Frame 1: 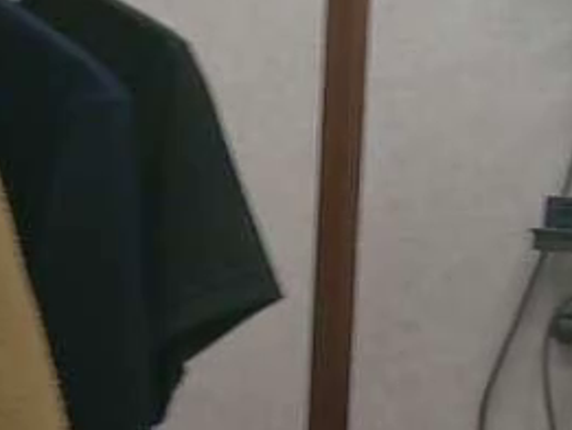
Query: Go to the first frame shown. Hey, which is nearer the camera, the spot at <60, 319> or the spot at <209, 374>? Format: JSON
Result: {"value": "spot at <60, 319>"}
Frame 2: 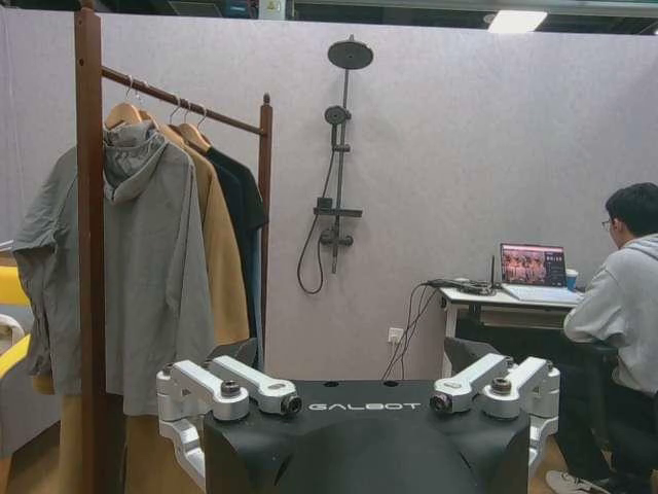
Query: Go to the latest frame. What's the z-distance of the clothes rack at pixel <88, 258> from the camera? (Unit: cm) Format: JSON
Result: {"value_cm": 90.4}
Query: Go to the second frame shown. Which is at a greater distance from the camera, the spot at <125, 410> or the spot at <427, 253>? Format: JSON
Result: {"value": "spot at <427, 253>"}
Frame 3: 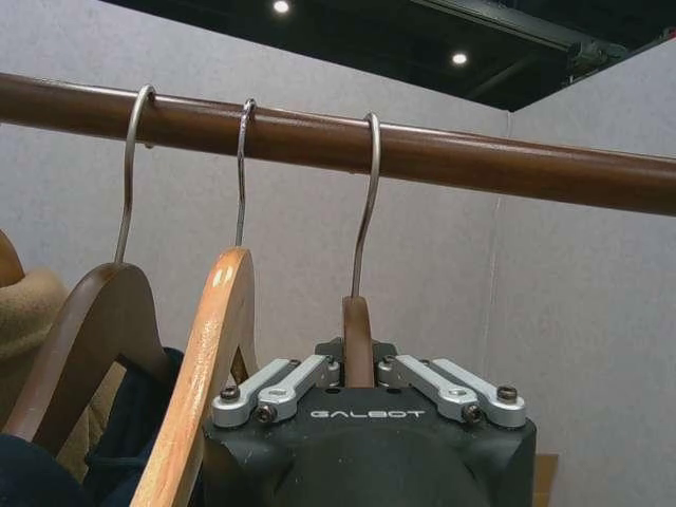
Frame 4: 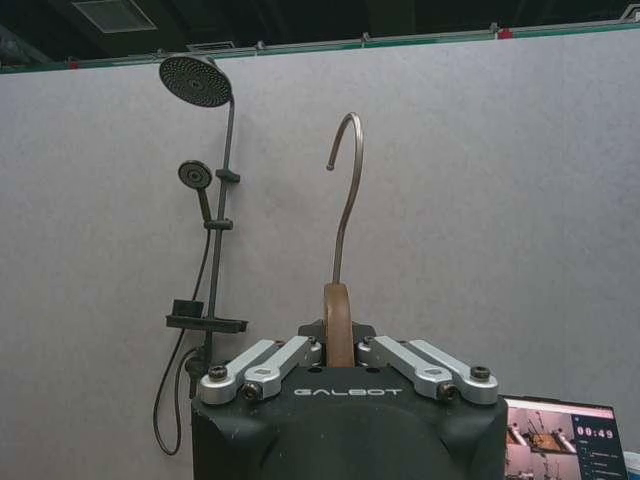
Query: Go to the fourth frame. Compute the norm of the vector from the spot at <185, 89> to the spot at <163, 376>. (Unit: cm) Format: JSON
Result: {"value_cm": 104.4}
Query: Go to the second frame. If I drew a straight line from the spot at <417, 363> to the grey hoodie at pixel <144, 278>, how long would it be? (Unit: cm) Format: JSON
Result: {"value_cm": 187.1}
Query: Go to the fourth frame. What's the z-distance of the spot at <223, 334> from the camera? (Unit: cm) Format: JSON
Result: {"value_cm": 147.2}
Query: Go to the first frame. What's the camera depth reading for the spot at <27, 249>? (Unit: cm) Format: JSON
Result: {"value_cm": 45.5}
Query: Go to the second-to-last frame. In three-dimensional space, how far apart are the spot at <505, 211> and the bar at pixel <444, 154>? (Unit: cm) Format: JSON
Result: {"value_cm": 158.0}
